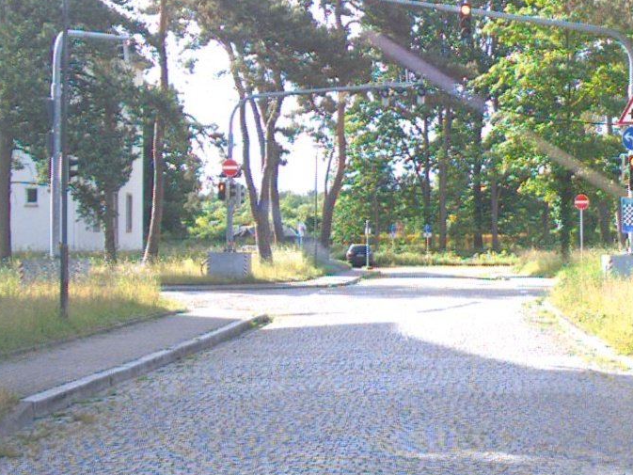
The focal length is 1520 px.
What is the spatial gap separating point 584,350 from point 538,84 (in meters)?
44.7

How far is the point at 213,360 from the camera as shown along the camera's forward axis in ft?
67.8

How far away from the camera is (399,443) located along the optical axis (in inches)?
441

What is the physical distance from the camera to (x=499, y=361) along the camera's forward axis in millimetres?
18883

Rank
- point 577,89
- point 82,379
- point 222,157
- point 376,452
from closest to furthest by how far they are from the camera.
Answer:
point 376,452 < point 82,379 < point 222,157 < point 577,89

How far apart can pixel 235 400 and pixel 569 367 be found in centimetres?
511

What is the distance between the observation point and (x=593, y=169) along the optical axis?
70.7 metres

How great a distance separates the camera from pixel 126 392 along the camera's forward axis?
53.5 ft

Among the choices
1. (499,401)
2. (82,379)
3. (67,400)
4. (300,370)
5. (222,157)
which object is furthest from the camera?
(222,157)

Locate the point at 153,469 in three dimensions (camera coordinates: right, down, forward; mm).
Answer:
(-1091, 1501, 10510)

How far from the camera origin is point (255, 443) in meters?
11.6

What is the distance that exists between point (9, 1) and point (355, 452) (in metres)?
43.7

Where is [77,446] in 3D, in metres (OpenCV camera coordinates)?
(-1.83, 1.53, 12.03)

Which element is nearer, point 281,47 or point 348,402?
point 348,402

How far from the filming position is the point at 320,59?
195 feet

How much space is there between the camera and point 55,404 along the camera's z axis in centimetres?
1468

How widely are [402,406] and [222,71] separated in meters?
43.1

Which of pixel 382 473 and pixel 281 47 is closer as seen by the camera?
pixel 382 473

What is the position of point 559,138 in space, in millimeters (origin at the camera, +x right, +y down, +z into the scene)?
(10421, -4043, 64731)

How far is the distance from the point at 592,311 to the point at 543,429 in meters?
16.2

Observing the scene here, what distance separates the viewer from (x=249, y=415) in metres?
13.6

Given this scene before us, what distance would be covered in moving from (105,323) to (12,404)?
431 inches

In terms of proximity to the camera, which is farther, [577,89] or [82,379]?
[577,89]
